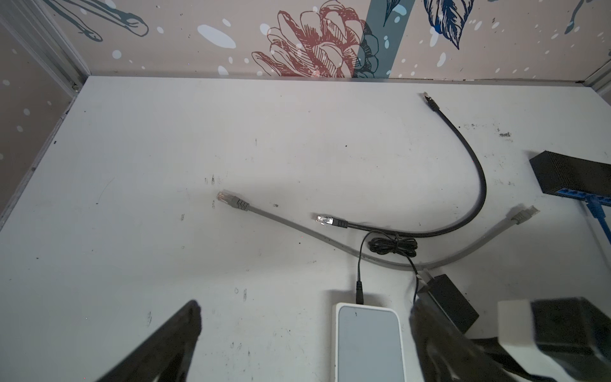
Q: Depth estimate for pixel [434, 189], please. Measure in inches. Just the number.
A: 13.4
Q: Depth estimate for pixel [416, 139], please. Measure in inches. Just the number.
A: 15.3
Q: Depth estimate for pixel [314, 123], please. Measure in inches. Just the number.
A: 15.1
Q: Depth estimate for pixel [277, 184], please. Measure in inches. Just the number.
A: 12.5
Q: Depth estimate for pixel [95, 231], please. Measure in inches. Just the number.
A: 10.3
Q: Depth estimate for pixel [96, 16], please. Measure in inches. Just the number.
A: 13.9
